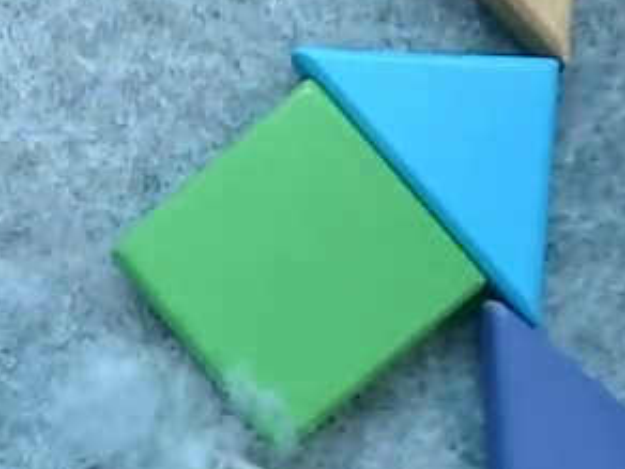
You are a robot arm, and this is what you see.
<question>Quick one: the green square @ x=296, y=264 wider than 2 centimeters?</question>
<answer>yes</answer>
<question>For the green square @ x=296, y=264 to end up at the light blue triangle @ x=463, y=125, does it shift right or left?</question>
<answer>right</answer>
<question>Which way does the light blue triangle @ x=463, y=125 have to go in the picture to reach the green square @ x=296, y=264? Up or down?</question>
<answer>down</answer>
